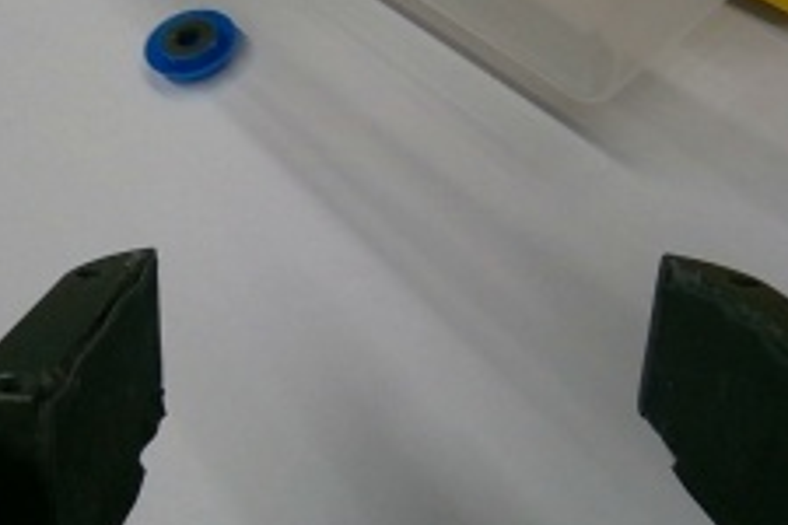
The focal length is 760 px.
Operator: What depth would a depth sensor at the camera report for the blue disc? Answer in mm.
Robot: 243 mm
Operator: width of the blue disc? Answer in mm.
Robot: 28 mm
